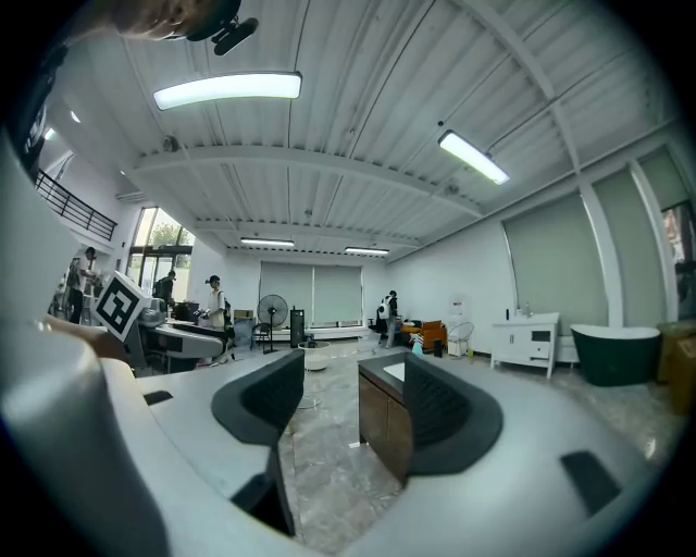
[request] what depth is pixel 236,322 at
(in m)
[reply] about 3.78 m
[request] Find the distance between pixel 467,353 and the camera. (in m)
[reply] about 2.77 m
[request] Using depth, how far is pixel 236,322 from pixel 500,231? (in m)
[reply] about 6.31 m
[request] Find the real distance, not the image one, between pixel 383,273 and pixel 213,222. (in m)
[reply] about 5.17 m
